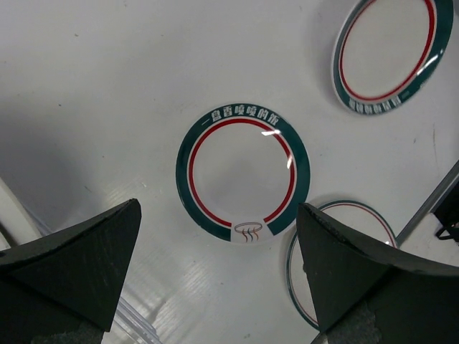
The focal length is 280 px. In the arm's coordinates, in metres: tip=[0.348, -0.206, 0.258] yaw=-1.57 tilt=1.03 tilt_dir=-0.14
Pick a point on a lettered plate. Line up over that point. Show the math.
Lettered plate: pixel (353, 214)
Where the gripper would land: (184, 209)
Gap right in the picture ≈ 0.271 m
Gap up in the picture ≈ -0.004 m
Picture right, in the arm's axes = (cos(yaw), sin(yaw)) = (cos(-1.57), sin(-1.57)) = (0.001, -1.000)
Picture up, in the arm's axes = (-sin(yaw), cos(yaw)) = (1.000, 0.001)
Move = gap right × picture right + gap up × picture up = 0.271 × (0.001, -1.000) + (-0.004) × (1.000, 0.001) = (-0.004, -0.271) m
Goal = tip + move = (0.348, -0.206) + (-0.004, -0.271) = (0.344, -0.477) m
Length of the move = √((-0.004)² + (-0.271)²) = 0.271 m
Lined up before the move (within 0.02 m)? 0.271 ≥ 0.02, so no
